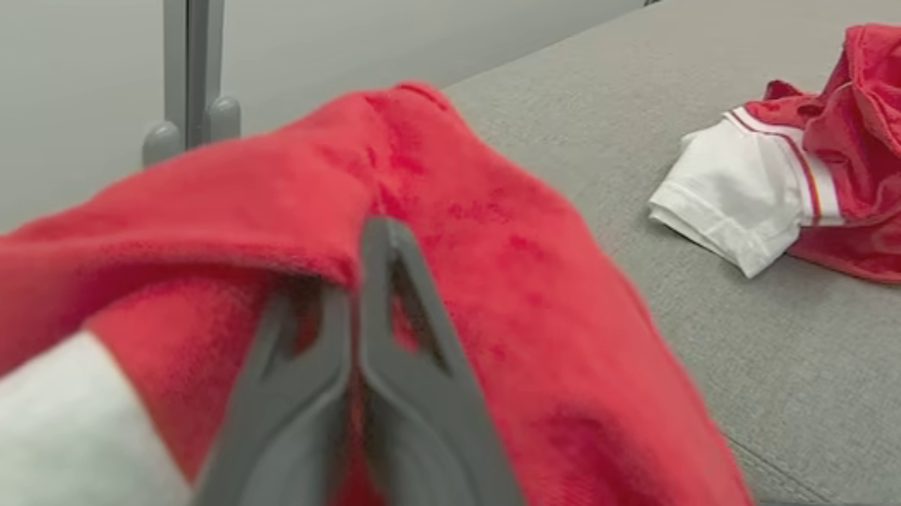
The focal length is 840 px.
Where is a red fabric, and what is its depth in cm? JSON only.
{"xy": [898, 122], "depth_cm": 41.1}
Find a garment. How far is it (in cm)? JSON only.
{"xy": [822, 177], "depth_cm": 44.5}
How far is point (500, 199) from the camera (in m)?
0.114
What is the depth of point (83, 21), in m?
0.662
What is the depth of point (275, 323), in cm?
8.9
